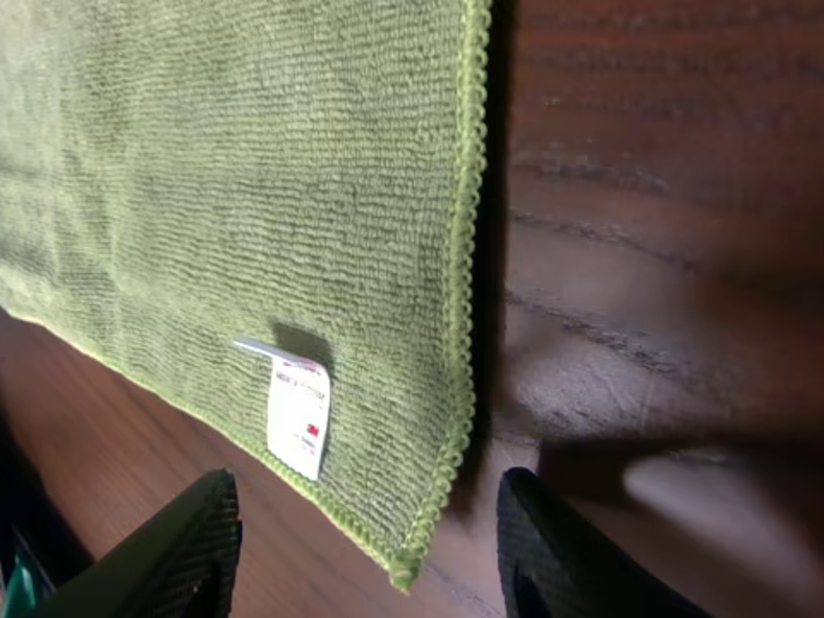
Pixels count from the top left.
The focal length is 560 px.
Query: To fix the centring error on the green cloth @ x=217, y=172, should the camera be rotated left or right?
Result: left
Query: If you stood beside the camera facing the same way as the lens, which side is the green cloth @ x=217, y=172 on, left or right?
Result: left
